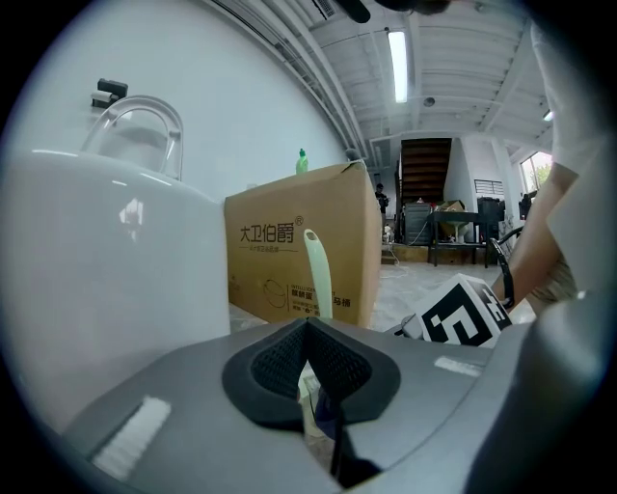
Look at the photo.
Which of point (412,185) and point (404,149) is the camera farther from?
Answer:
Point (412,185)
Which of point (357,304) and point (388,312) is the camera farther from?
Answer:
Point (388,312)
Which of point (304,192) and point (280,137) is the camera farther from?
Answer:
Point (280,137)
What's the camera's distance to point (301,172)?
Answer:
65.6 cm
